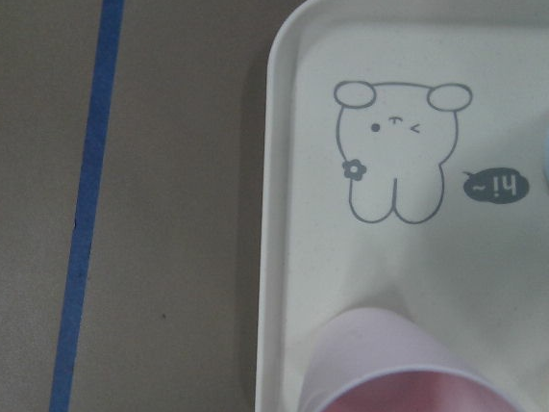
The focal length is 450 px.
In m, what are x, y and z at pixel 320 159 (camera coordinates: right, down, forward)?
(0.021, -0.021, 0.204)

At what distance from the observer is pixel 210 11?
0.201 metres

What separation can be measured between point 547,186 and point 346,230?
0.091 metres

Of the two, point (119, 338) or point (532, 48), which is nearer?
point (532, 48)

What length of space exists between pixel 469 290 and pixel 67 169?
0.196 meters

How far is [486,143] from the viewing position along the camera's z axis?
0.200 m

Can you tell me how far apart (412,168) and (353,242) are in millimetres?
42

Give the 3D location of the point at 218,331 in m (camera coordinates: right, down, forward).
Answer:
(-0.027, 0.061, 0.215)

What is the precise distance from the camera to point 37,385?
222 mm

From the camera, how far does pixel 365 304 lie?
209 millimetres

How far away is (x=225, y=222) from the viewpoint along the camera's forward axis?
21.0 cm

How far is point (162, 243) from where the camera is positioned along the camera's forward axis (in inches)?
8.35

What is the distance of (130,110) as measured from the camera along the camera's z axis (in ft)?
0.677

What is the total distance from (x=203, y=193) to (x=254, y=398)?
103mm

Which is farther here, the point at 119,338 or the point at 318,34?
the point at 119,338

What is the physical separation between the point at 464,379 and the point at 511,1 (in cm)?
16.7

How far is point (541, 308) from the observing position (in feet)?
0.677

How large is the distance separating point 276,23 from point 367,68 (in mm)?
45

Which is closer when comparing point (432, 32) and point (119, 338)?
point (432, 32)

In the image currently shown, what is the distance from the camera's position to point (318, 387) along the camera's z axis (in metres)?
0.177

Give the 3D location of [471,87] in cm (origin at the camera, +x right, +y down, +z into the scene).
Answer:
(8.6, -5.2, 19.8)
